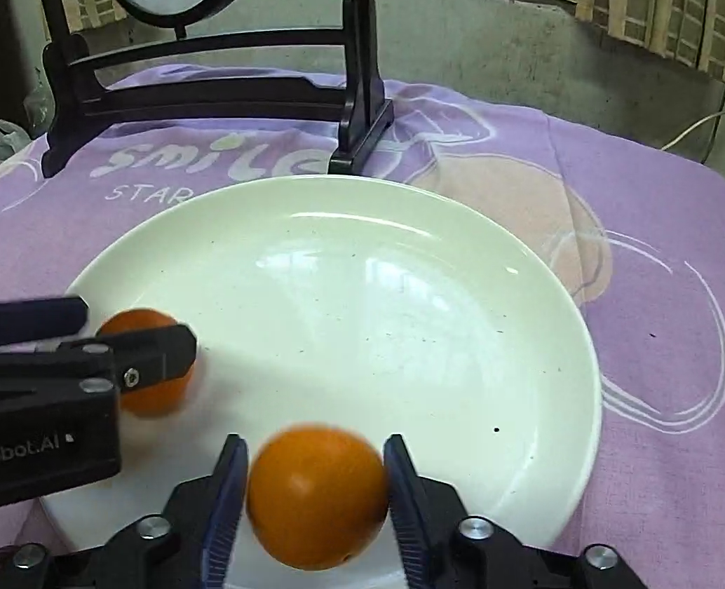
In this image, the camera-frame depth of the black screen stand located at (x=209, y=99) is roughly 14.5 inches.
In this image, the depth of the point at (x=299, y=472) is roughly 3.4 inches.
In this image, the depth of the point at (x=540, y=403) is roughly 6.9 inches.
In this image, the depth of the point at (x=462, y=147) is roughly 13.7 inches.
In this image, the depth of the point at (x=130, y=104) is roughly 15.3 inches.
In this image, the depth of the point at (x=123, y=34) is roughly 36.6 inches.
